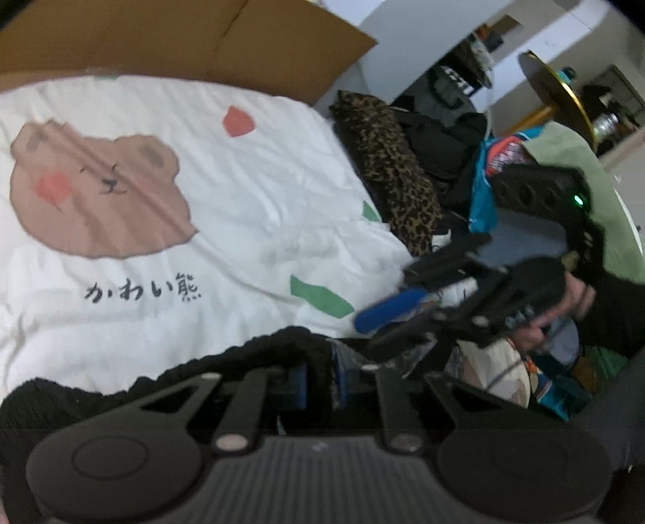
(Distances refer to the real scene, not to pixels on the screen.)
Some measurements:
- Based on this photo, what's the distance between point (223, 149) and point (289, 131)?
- The distance of point (223, 149) from point (289, 131) is about 14.6 cm.
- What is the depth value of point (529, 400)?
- The distance between the lens and point (529, 400) is 50.2 cm.
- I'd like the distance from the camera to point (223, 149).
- The depth of point (223, 149) is 33.4 cm.
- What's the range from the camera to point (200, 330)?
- Seen from the camera, point (200, 330) lies at a depth of 22.5 cm.
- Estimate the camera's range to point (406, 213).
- Along the camera's viewing axis, point (406, 213) is 46.1 cm out.
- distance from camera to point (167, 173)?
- Looking through the camera, point (167, 173) is about 26.6 cm away.
